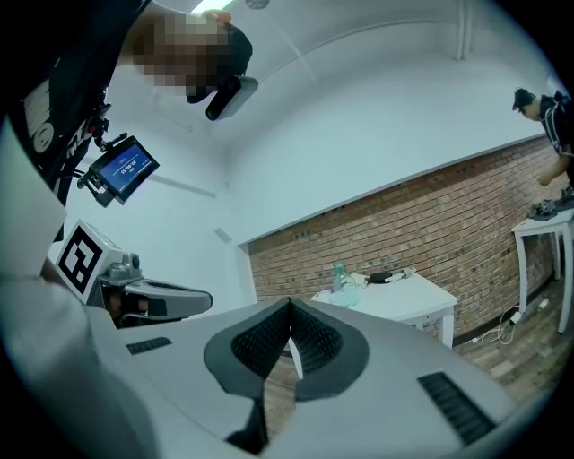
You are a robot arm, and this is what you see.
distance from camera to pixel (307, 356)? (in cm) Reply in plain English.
From the lens, pixel (307, 356) is about 7.3cm away.
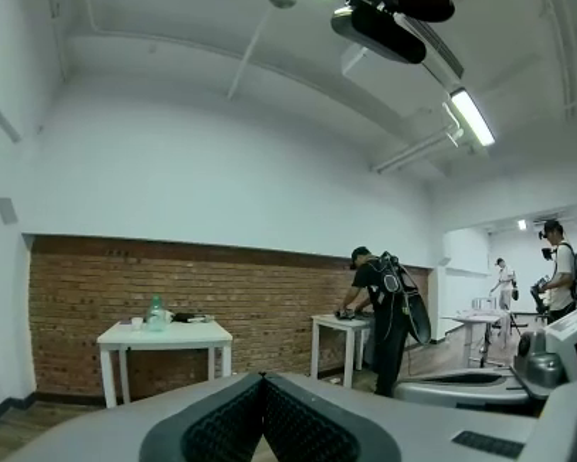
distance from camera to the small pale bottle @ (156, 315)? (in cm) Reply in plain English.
From the lens, the small pale bottle @ (156, 315) is about 119.2cm away.
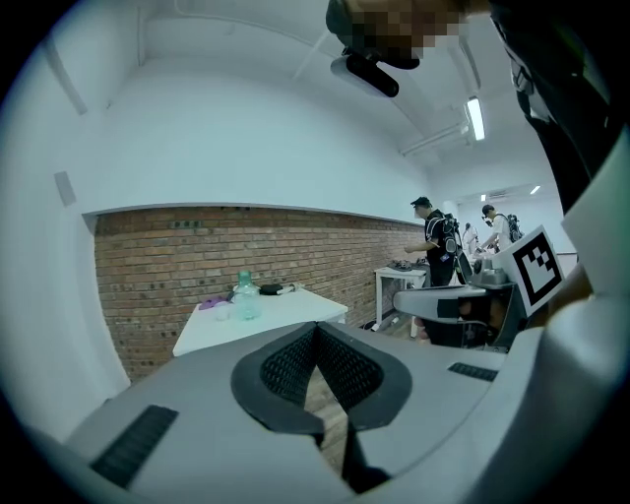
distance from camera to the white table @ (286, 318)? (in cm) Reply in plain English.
From the lens, the white table @ (286, 318) is about 70.6cm away.
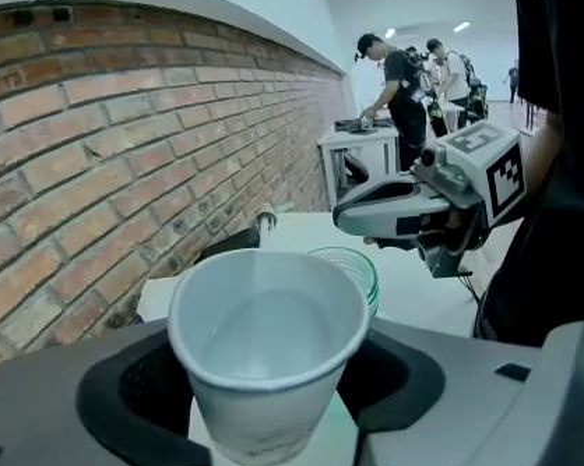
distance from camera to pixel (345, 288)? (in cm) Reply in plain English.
From the lens, pixel (345, 288) is about 10.3cm away.
